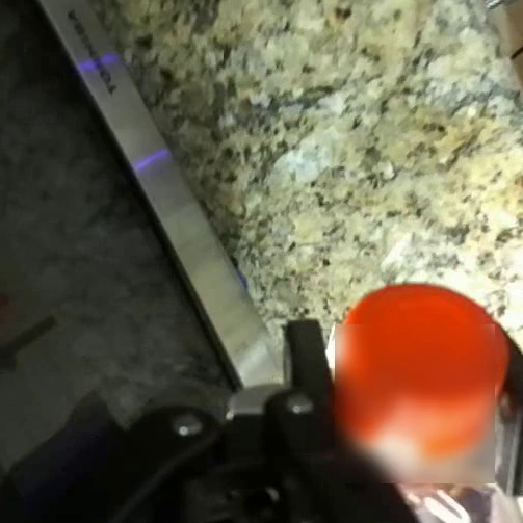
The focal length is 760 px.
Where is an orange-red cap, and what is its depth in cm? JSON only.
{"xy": [420, 342], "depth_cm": 14.7}
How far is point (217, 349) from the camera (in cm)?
42.0
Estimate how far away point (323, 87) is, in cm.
42.3
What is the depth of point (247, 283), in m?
0.490
